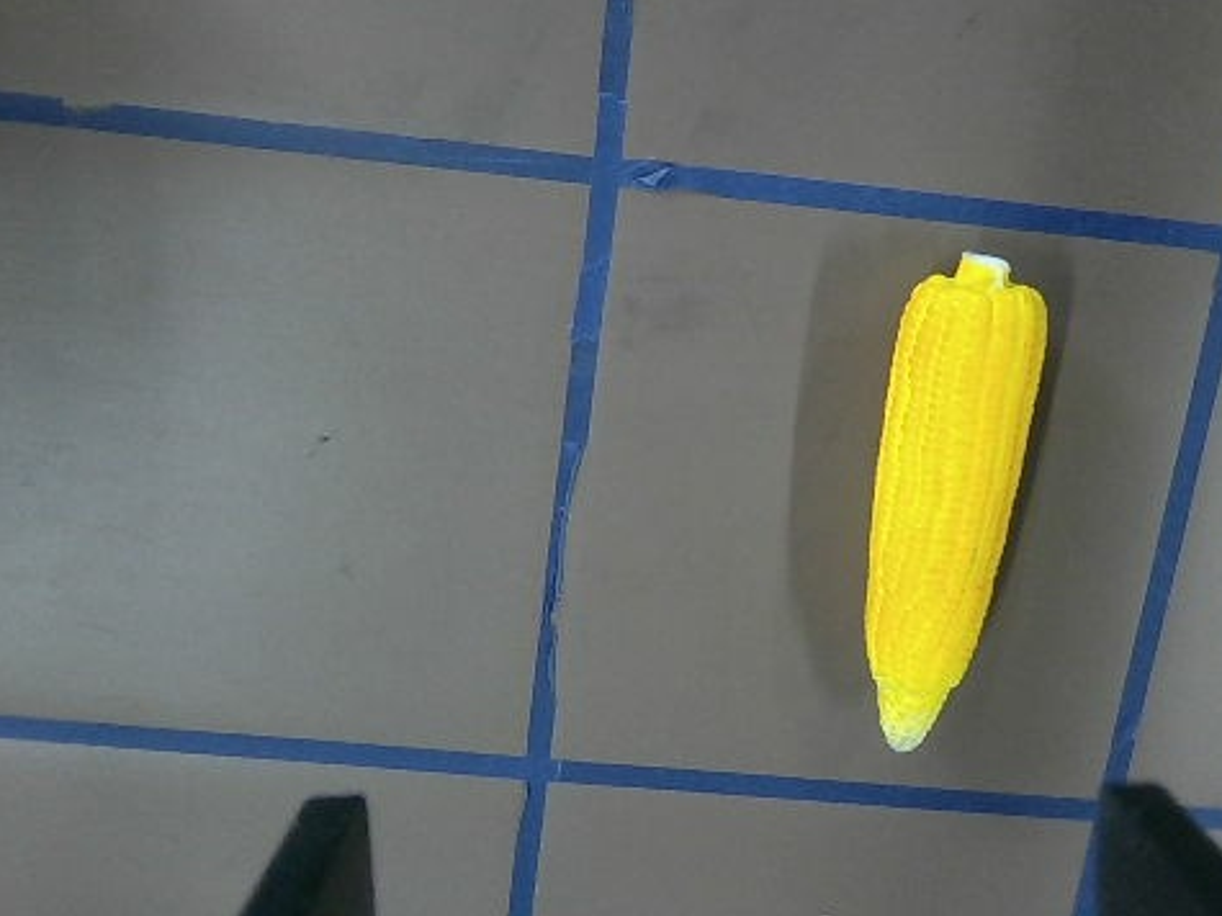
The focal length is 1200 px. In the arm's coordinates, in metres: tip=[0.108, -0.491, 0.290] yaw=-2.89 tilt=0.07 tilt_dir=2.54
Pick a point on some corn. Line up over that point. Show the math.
Corn: at (968, 358)
Going straight down, the gripper lands at: (637, 412)
Offset right in the picture ≈ 0.111 m
Offset up in the picture ≈ 0.023 m
Picture right, in the arm's axes = (cos(yaw), sin(yaw)) = (cos(-2.89), sin(-2.89)) = (-0.969, -0.249)
Picture up, in the arm's axes = (-sin(yaw), cos(yaw)) = (0.249, -0.969)
Move = offset right × picture right + offset up × picture up = 0.111 × (-0.969, -0.249) + 0.023 × (0.249, -0.969) = (-0.102, -0.050) m
Goal = tip + move = (0.108, -0.491) + (-0.102, -0.050) = (0.006, -0.541) m
Distance to move = √((-0.102)² + (-0.050)²) = 0.114 m
Lined up before the move (within 0.02 m)? 0.114 ≥ 0.02, so no
